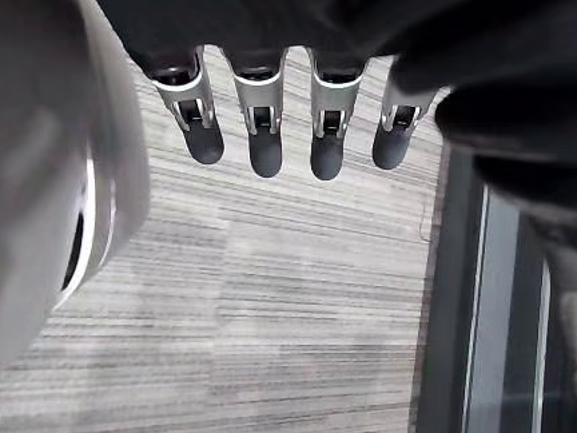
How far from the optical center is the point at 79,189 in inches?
5.35

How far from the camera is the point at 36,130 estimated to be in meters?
0.114

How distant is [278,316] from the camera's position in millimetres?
689

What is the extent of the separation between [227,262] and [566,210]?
609mm

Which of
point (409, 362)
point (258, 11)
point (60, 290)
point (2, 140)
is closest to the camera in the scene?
point (258, 11)

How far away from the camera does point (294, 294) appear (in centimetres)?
70.7

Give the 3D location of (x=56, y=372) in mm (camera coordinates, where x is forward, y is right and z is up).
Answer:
(531, -305, -206)

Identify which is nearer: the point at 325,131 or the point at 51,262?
the point at 51,262

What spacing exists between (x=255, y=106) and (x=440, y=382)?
79.3cm

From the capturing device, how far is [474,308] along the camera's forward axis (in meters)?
0.729

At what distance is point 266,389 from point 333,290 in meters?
0.214

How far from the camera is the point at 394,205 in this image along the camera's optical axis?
0.830 meters

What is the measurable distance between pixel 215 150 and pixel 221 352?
1.788 ft

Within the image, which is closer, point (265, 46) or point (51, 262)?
point (265, 46)

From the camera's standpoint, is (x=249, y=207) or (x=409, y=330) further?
(x=409, y=330)

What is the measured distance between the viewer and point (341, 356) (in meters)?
0.743

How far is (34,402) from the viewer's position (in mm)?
515

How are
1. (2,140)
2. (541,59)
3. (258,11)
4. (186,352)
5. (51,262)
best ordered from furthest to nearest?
1. (186,352)
2. (51,262)
3. (2,140)
4. (258,11)
5. (541,59)

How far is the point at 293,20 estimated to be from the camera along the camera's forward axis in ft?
0.264

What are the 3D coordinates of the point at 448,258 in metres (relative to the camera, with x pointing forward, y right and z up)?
(0.828, 0.336, -0.089)

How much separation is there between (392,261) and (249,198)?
1.090 feet

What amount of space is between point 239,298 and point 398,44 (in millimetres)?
616

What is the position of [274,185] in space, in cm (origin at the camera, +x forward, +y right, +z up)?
(70.2, -2.3, 5.1)
